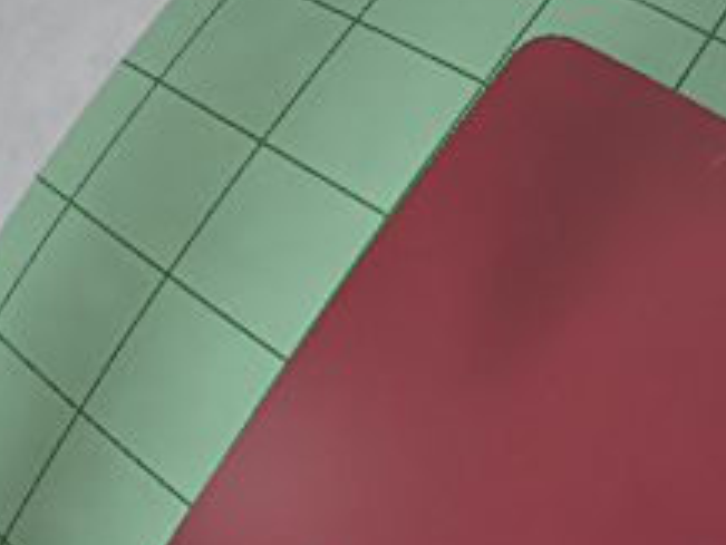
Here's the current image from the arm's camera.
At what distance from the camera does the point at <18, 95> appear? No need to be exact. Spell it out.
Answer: one thousand two hundred thirty millimetres
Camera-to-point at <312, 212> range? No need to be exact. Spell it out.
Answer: two hundred fifty-six millimetres
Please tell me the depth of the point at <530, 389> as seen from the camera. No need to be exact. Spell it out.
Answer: two hundred twenty-one millimetres
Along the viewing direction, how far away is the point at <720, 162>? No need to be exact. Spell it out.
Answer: two hundred twenty-five millimetres
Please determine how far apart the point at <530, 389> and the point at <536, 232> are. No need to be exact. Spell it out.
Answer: forty-four millimetres
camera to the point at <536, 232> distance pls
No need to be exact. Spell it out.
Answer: two hundred thirty-three millimetres
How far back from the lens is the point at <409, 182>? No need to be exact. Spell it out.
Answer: two hundred fifty millimetres
